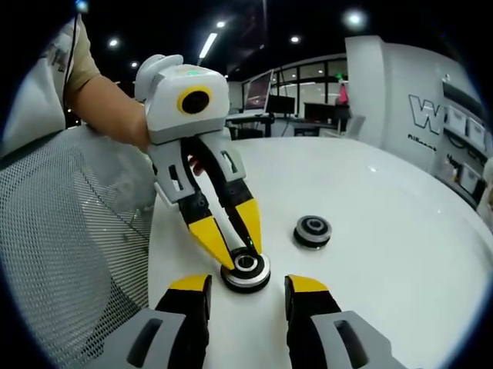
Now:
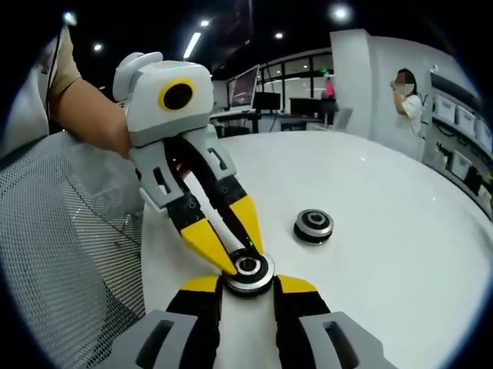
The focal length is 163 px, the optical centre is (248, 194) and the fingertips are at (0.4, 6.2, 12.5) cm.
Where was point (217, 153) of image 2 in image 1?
[229, 156]
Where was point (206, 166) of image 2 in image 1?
[218, 167]
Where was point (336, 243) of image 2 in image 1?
[333, 248]
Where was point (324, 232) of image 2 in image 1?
[322, 238]
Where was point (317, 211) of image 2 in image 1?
[317, 218]
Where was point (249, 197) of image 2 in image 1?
[254, 201]
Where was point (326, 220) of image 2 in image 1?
[324, 226]
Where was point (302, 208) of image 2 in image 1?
[303, 214]
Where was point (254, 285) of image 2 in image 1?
[250, 281]
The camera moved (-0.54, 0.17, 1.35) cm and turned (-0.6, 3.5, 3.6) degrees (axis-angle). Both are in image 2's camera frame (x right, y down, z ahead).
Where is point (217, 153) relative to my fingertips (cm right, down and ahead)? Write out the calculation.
Same point in image 1: (229, 156)
Lens distortion: small
With the camera's turn undone = (229, 156) rotated by (0.6, -3.5, -3.6) degrees = (216, 155)
Shift in y = 155 - 153 = 2 px, too small to triangulate
Depth by eye ~ 13.6 cm
Right of the camera ~ -2.7 cm
Down from the camera ~ -3.6 cm
Offset = (right, down, depth) - fingertips = (-2.7, -3.6, 13.6) - (0.4, 6.2, 12.5) = (-3.1, -9.8, 1.1) cm
Would closing now pinch that exact spot? no
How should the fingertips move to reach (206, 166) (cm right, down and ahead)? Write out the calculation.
Same point in image 1: (218, 167)
Lens distortion: small
With the camera's turn undone = (218, 167) rotated by (0.6, -3.5, -3.6) degrees = (206, 167)
Shift in y = 167 - 166 = 1 px, too small to triangulate
Depth by eye ~ 13.1 cm
Right of the camera ~ -3.6 cm
Down from the camera ~ -2.4 cm
Offset = (right, down, depth) - fingertips = (-3.6, -2.4, 13.1) - (0.4, 6.2, 12.5) = (-4.0, -8.6, 0.6) cm
Would closing now pinch that exact spot? no
